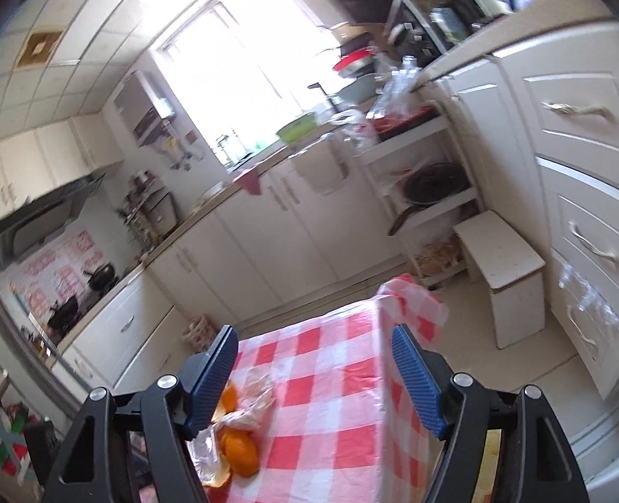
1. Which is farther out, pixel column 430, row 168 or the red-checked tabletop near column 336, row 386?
pixel column 430, row 168
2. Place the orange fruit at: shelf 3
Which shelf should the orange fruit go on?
The orange fruit should go on shelf 3.
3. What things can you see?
I can see a table with a checked cloth, orange fruit, plastic bags, white cabinets, a rack, a small stool, pans and a window.
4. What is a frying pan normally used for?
It is normally used for frying food on a stove.
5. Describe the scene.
This is a tilted view of a kitchen with white cabinets and a bright window above the counter. A table with a red and white checked cloth is in front, holding orange items and plastic wrapping. Two dark gripper fingers with blue pads reach in from the bottom.
